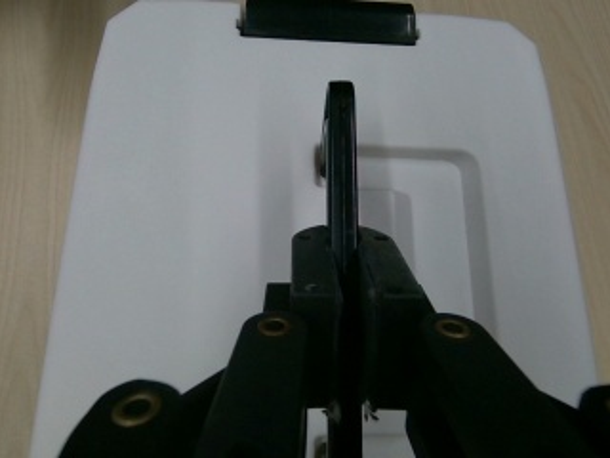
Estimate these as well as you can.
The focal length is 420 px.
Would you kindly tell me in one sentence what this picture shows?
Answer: A black gripper is closed around a thin black upright piece above a white, lid-like surface.
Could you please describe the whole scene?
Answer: A black gripper reaches in from the bottom of the picture, with its jaws around a thin, upright black piece. Beneath it is a large white surface with rounded recessed outlines and a black bar at its far edge. A light wood-grain surface shows around the sides.
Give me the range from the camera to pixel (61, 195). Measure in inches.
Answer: 11.2 inches
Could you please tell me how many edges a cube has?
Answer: A cube has 12 edges.
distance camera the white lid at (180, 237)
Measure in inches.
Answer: 4.8 inches
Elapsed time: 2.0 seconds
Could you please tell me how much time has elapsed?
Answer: The elapsed time is 2.0 seconds.
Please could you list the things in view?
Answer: Black gripper, thin black upright piece, white lid-like surface, black bar, wood-grain surface.
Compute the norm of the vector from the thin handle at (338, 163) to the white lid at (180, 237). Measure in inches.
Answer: 2.1 inches
